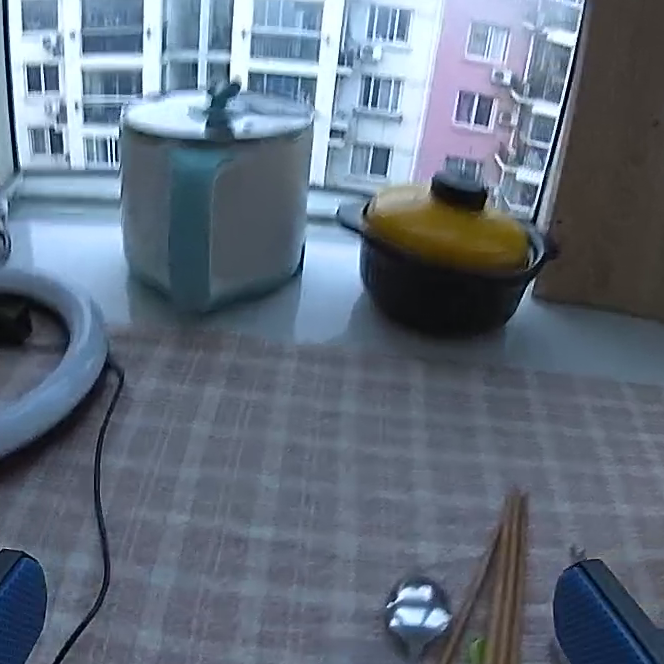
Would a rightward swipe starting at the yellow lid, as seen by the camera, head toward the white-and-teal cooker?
no
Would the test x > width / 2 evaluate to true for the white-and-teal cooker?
no
